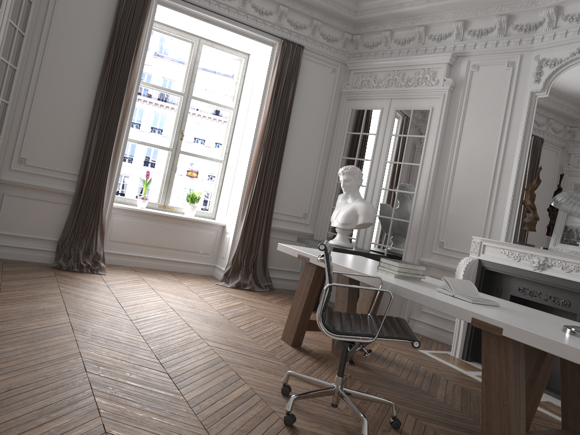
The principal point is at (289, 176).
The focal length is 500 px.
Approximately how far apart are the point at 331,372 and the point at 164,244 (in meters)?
3.28

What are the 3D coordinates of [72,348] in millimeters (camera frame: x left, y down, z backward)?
(1286, 1014, -2965)

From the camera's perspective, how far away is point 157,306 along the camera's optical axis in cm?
434

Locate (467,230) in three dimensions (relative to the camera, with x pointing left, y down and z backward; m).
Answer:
(-1.87, 0.57, -5.29)

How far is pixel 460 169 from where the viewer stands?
17.9ft

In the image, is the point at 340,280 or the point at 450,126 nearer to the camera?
the point at 340,280

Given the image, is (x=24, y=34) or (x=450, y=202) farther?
(x=450, y=202)

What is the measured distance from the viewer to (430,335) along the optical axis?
17.5ft

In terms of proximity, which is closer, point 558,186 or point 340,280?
point 340,280

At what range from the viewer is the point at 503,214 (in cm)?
506

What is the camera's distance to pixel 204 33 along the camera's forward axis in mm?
6408

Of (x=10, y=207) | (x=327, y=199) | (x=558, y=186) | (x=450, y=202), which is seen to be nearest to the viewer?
(x=558, y=186)

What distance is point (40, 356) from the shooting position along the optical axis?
2.74 m

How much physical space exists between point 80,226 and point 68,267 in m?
0.45

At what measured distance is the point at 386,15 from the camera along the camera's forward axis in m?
6.23

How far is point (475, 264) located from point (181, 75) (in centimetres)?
660

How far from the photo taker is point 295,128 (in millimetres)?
6559

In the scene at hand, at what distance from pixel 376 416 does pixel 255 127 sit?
4.07 meters

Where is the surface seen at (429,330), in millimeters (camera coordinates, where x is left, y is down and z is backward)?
(-1490, 1640, -5344)

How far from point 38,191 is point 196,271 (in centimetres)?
212

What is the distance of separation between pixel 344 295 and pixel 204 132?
6197mm

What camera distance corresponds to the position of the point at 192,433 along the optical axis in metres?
2.23

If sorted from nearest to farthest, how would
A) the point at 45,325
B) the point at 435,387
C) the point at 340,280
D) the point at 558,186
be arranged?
the point at 45,325
the point at 435,387
the point at 340,280
the point at 558,186
